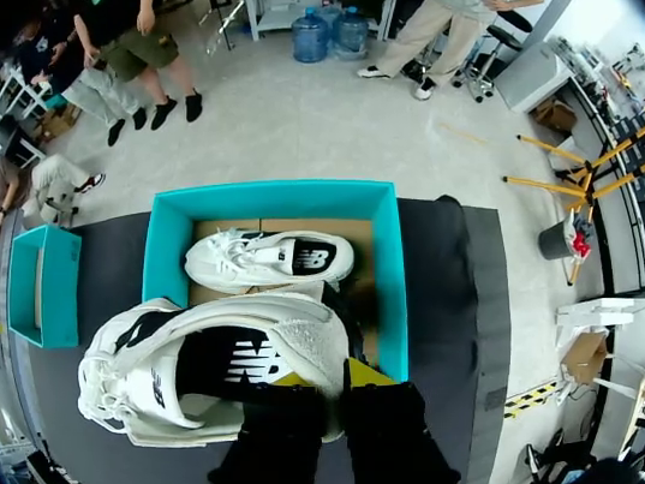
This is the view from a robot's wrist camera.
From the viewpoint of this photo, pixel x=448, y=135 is 1509 millimetres away.
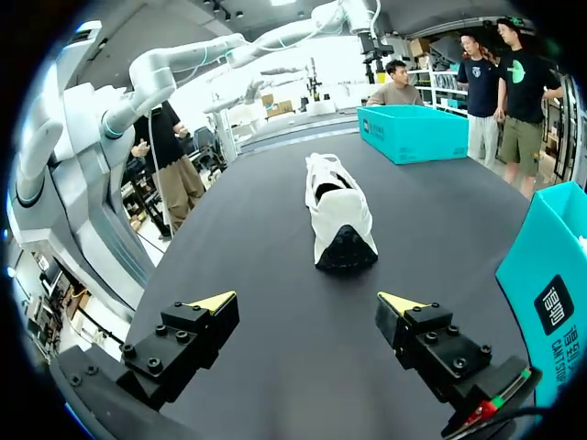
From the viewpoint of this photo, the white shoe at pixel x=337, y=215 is 219 millimetres away.
